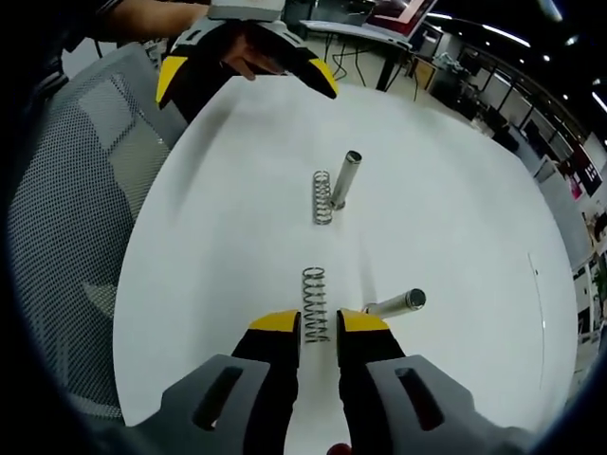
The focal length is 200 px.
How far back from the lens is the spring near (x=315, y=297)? Roughly 13.4 cm from the viewpoint.
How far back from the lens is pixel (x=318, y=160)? Roughly 21.2 cm from the viewpoint.
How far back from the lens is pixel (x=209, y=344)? Roughly 10.4 cm from the viewpoint.
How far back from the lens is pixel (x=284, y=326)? Roughly 8.8 cm from the viewpoint.
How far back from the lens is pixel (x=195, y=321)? Roughly 11.1 cm from the viewpoint.
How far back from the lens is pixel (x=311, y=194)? Roughly 18.3 cm from the viewpoint.
